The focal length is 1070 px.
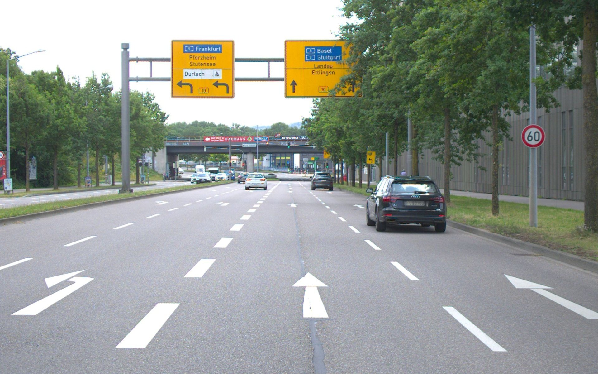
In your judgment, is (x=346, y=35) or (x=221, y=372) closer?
(x=221, y=372)

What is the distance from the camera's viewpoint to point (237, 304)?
11.9 m

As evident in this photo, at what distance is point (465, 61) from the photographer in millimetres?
33344

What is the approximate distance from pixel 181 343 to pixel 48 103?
7324 centimetres

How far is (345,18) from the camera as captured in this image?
172 feet

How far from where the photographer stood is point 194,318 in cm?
1077

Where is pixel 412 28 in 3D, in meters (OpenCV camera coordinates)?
(5.31, -7.05, 48.85)

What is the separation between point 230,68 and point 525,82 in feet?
81.6

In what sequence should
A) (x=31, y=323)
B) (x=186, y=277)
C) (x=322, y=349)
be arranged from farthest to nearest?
(x=186, y=277) → (x=31, y=323) → (x=322, y=349)

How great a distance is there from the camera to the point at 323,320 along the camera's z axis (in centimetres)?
1079

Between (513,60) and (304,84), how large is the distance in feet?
82.6

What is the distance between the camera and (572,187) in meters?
50.6

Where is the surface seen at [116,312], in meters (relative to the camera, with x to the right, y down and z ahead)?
(-1.86, 1.32, 10.99)

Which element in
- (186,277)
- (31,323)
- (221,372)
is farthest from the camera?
(186,277)

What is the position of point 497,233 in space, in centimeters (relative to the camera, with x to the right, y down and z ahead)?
(477, 118, 2534)

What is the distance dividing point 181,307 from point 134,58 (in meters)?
44.4

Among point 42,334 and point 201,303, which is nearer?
point 42,334

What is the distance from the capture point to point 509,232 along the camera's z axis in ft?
81.7

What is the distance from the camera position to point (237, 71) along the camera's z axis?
54617 millimetres

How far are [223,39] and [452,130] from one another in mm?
14838

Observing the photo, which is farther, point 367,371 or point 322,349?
point 322,349

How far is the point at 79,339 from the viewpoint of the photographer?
9.38 meters

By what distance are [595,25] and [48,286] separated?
43.6 ft
